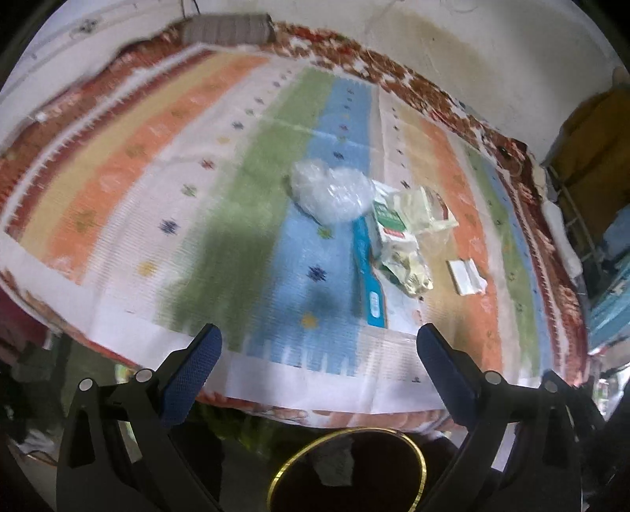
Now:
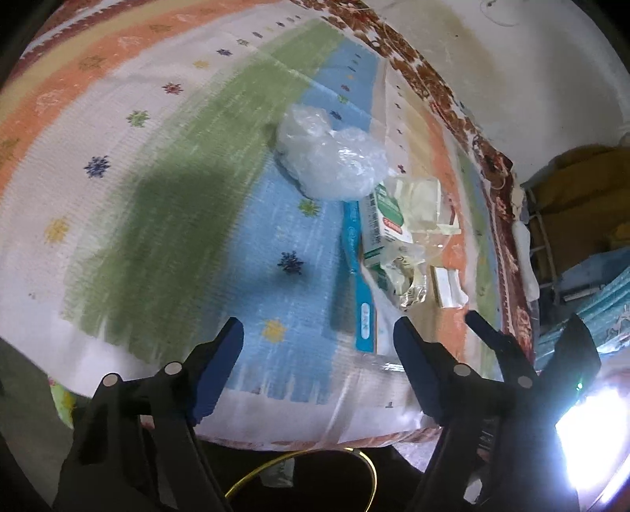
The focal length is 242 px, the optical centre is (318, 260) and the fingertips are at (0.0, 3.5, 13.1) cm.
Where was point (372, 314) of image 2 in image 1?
[381, 300]
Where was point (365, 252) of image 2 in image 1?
[374, 256]
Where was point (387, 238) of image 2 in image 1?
[389, 243]
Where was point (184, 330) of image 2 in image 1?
[244, 323]
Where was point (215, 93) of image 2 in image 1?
[240, 162]
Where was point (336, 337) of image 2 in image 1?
[358, 323]
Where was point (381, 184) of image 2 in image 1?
[380, 203]
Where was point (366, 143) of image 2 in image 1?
[349, 176]
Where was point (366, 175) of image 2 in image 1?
[352, 201]
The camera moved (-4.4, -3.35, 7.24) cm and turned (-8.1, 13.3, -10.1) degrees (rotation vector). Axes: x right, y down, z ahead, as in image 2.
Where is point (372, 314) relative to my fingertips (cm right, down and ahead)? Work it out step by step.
Same point in image 1: (381, 300)
Lens distortion: small
Without the rotation = (381, 300) rotated by (8.1, -13.3, 10.1) degrees = (319, 270)
Shift in x = 319 - 372 = -53 px
Pixels from centre = 319 - 318 = 1 px
Depth = (focal length × move right - pixels from centre × move ahead) / shift = (242 × (-4.4) - 1 × 7.24) / (-53) = (-1064.8 - 7.24) / (-53) = -1072.04 / (-53) = 20.2 cm
Right of the camera ≈ 4.7 cm
Down from the camera ≈ 4.7 cm
Offset = (right, down, depth) - fingertips = (4.7, 4.7, 20.2) - (0.0, 3.5, 13.1) = (4.7, 1.2, 7.1) cm
Between the fingers? no
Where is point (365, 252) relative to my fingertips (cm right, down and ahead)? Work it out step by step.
Same point in image 1: (374, 256)
Lens distortion: small
Without the rotation = (374, 256) rotated by (8.1, -13.3, 10.1) degrees = (320, 227)
Shift in x = 320 - 365 = -45 px
Pixels from centre = 320 - 318 = 2 px
Depth = (focal length × move right - pixels from centre × move ahead) / shift = (242 × (-4.4) - 2 × 7.24) / (-45) = (-1064.8 - 14.48) / (-45) = -1079.28 / (-45) = 24.0 cm
Right of the camera = (x - centre x) × depth / focal length = (365 - 318) × 24.0 / 242 = 4.7 cm
Down from the camera = (y - centre y) × depth / focal length = (252 - 260) × 24.0 / 242 = -0.8 cm
Offset = (right, down, depth) - fingertips = (4.7, -0.8, 24.0) - (0.0, 3.5, 13.1) = (4.7, -4.3, 10.9) cm
Between the fingers? no
